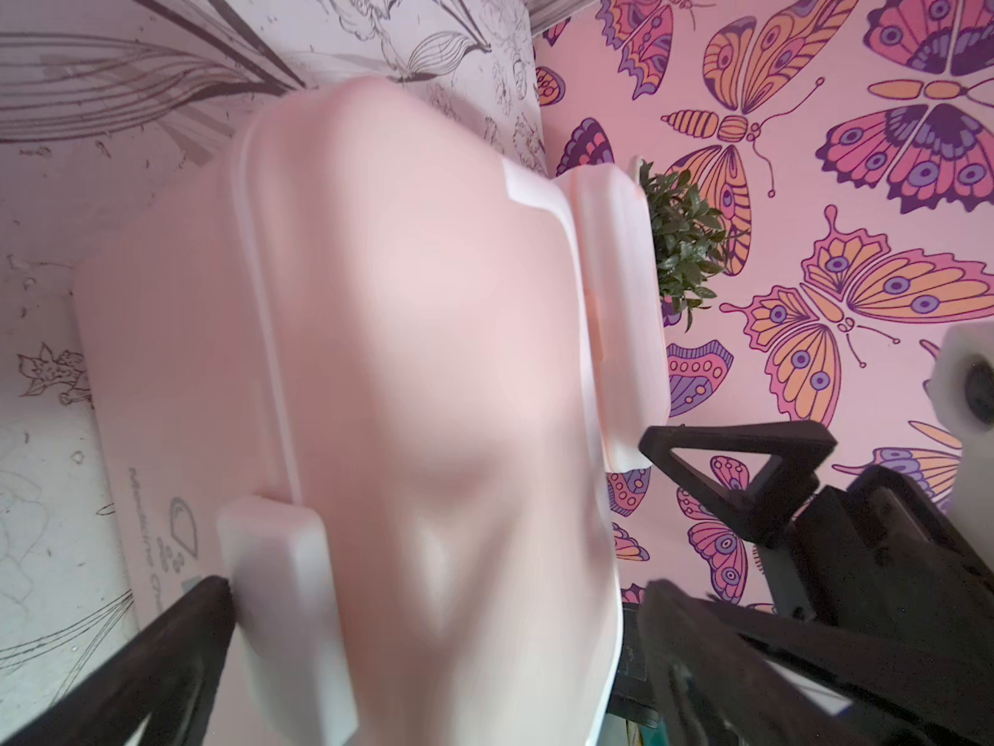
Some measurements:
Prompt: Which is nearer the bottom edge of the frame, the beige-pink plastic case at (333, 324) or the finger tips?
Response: The finger tips are nearer the bottom of the frame than the beige-pink plastic case at (333, 324).

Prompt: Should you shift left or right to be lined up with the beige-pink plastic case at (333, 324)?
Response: Relative to my fingers, the beige-pink plastic case at (333, 324) is on my left.

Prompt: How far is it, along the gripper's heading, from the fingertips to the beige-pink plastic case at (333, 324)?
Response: The gripper's remaining advance to be level with the beige-pink plastic case at (333, 324) is 12 mm.

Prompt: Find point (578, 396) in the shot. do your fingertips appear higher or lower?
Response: In the shot, the fingertips appear lower than point (578, 396).

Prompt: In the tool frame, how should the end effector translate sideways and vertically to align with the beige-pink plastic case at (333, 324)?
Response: In the gripper's own frame, pointing the fingers straight at the beige-pink plastic case at (333, 324) calls for a shift of 20 mm left and 59 mm up.

